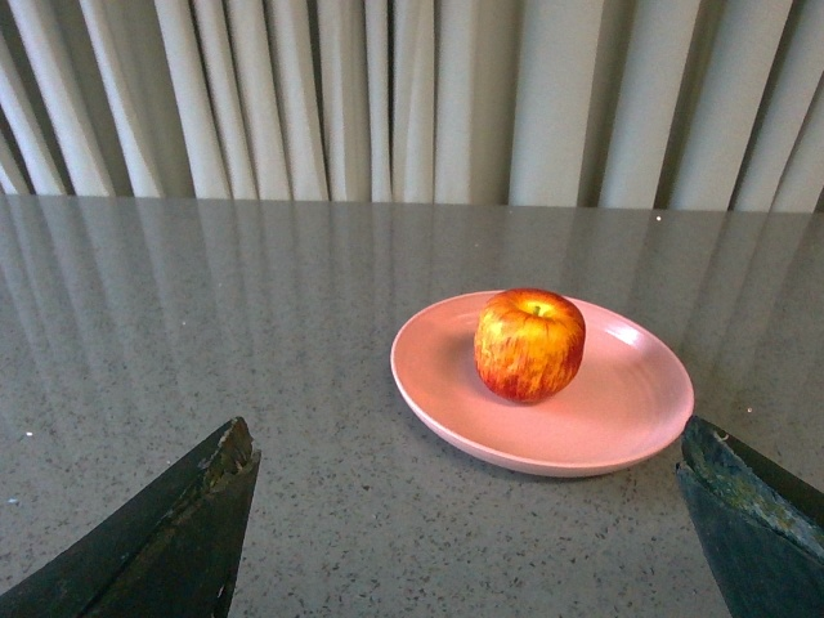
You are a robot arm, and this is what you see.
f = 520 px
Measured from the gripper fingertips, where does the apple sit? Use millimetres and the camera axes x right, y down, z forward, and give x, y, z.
(62, -5, 202)

